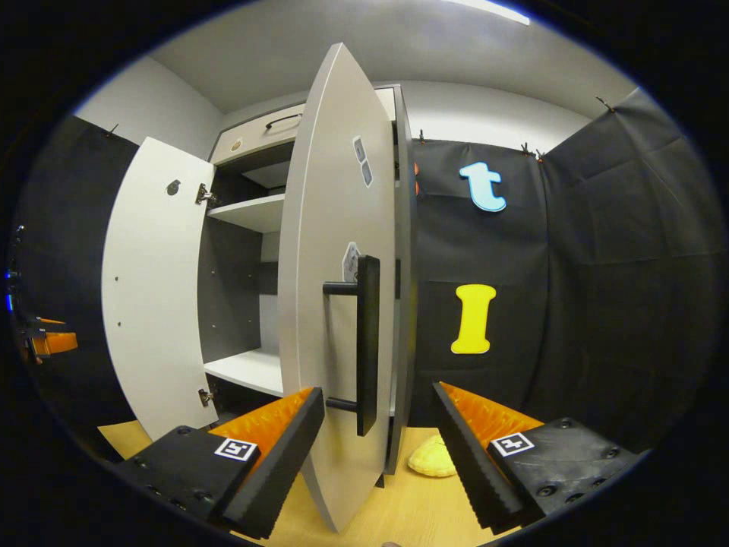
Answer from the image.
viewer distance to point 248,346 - 0.688 m
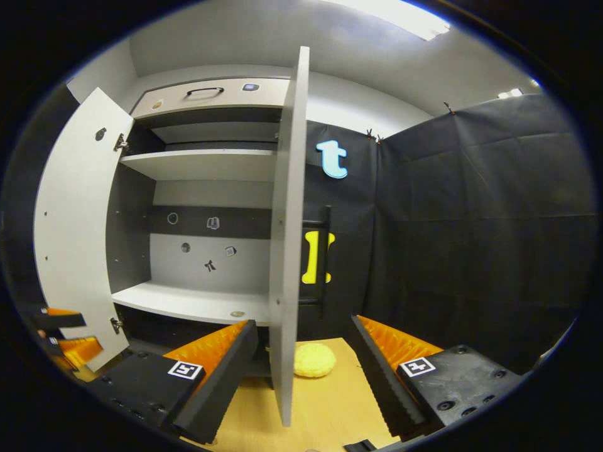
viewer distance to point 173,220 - 0.635 m
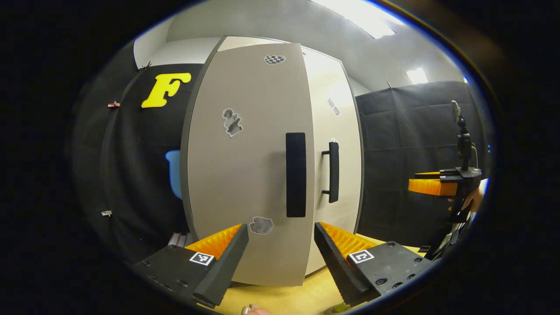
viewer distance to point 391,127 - 0.816 m
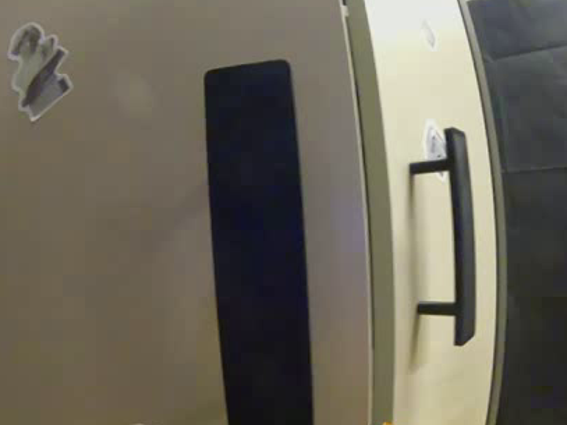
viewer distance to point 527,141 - 1.050 m
